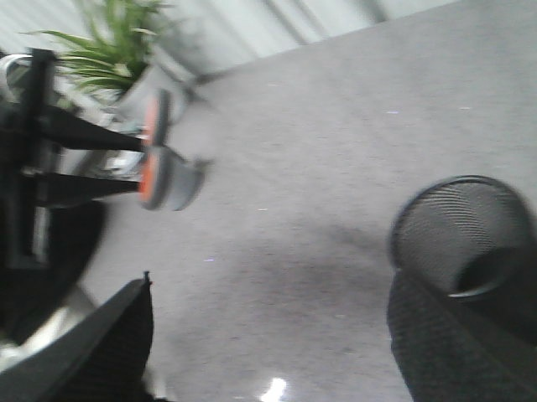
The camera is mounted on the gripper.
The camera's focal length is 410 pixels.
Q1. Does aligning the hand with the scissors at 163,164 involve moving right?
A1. no

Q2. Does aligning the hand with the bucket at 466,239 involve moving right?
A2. yes

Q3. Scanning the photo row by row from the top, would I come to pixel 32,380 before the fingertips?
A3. no

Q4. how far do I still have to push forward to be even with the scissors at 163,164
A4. 19.0 cm

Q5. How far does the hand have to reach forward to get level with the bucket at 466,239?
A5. 19.3 cm

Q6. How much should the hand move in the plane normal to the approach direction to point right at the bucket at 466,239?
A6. right 15.7 cm; down 7.9 cm

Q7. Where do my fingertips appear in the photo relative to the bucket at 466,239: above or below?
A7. below

